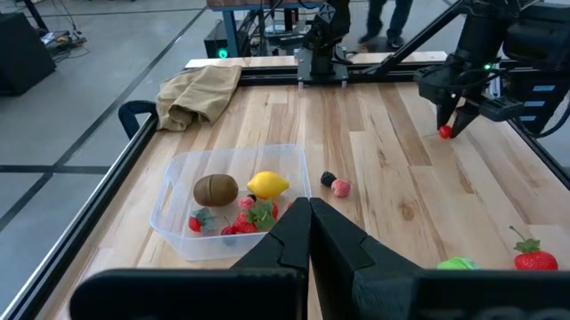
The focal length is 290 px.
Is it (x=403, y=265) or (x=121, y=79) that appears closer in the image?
(x=403, y=265)

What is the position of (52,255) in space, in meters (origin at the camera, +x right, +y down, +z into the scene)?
(-0.317, 0.126, 0.386)

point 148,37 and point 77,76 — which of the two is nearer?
point 77,76

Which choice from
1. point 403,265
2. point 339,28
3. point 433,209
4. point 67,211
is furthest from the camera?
point 67,211

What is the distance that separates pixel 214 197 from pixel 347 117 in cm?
35.8

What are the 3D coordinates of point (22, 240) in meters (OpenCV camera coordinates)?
(-1.367, 0.402, 1.475)

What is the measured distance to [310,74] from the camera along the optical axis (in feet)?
2.487

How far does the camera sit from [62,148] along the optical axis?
202.1 centimetres

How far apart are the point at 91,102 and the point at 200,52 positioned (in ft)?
4.051

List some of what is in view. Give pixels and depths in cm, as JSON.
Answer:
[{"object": "brown kiwi", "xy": [215, 188], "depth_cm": 42.7}, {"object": "lemon", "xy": [266, 185], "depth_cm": 42.8}]

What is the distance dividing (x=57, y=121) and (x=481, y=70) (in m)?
2.837

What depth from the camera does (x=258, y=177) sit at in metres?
0.432

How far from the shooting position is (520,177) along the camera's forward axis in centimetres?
48.0

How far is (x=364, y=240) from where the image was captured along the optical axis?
0.071 meters

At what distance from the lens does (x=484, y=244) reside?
0.373m

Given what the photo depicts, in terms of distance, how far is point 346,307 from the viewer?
0.064m

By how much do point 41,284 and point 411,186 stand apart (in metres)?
0.539

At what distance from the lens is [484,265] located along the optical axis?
1.160 ft
